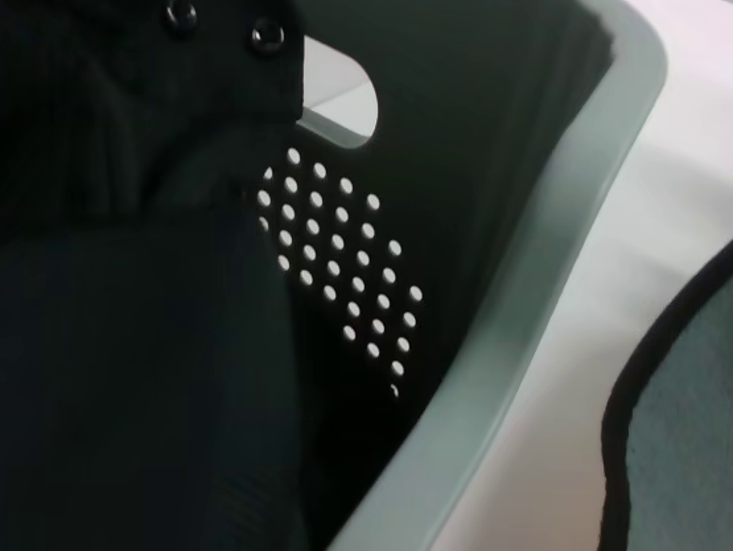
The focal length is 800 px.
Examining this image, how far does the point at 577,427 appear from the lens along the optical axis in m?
0.32

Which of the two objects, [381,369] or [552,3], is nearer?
[552,3]

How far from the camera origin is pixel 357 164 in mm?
228

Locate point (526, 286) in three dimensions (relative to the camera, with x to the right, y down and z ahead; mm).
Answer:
(23, 2, 117)

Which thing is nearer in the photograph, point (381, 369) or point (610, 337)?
point (381, 369)

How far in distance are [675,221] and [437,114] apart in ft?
0.98

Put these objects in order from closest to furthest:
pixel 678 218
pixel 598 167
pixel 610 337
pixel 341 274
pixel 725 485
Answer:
pixel 598 167 → pixel 341 274 → pixel 725 485 → pixel 610 337 → pixel 678 218

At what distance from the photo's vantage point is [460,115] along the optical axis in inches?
7.74

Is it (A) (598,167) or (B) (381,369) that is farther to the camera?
(B) (381,369)

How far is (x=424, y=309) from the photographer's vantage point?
23.7 cm

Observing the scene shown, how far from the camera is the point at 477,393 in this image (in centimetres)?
11.9

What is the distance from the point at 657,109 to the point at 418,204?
1.339ft

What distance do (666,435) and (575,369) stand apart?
1.90 inches

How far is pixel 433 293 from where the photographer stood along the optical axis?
23.2 centimetres

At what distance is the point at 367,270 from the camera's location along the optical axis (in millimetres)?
245

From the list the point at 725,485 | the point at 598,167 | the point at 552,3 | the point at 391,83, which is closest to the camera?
the point at 598,167

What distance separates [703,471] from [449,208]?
6.63 inches

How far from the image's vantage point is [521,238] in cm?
11.7

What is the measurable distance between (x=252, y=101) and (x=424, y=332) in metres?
0.09

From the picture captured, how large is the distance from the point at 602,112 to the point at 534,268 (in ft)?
0.09

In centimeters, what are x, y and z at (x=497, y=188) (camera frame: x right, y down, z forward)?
(3.2, -2.2, 19.8)

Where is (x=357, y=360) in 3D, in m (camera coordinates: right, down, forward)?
(-0.003, 0.028, 0.265)

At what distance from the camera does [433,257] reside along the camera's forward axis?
225 mm
